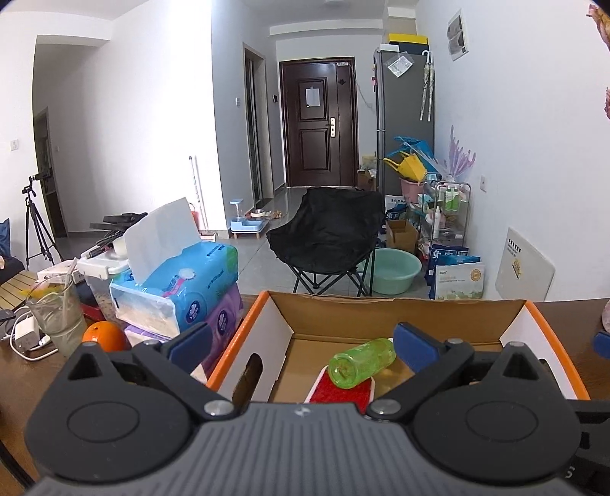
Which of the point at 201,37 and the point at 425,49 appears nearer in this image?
the point at 201,37

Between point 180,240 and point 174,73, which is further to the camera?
point 174,73

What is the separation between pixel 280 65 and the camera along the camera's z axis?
3697mm

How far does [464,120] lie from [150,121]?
106.42 inches

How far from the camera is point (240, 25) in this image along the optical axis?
2.367 metres

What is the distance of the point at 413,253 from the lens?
6.333 ft

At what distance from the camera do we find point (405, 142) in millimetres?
2263

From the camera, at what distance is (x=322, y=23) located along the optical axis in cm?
312.2

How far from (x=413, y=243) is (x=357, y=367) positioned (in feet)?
6.142

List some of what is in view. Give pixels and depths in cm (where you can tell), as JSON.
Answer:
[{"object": "glass", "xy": [57, 317]}, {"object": "orange", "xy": [105, 336], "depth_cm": 27.8}, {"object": "green spray bottle", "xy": [362, 363], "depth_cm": 22.4}, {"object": "black folding chair", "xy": [328, 232], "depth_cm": 153.0}, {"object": "green basin", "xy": [397, 270], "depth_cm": 173.7}]

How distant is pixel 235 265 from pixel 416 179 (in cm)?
214.8

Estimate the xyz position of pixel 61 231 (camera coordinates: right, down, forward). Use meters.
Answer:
(-3.598, -0.347, 3.087)

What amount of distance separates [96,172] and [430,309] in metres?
3.634

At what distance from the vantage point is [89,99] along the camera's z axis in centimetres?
222.7

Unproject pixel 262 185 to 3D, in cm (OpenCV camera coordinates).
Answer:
(-54.4, -91.7, 369.1)

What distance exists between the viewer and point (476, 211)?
4.926 ft

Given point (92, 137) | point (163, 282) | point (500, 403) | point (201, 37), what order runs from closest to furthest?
point (500, 403) < point (163, 282) < point (201, 37) < point (92, 137)

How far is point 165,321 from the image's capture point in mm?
244
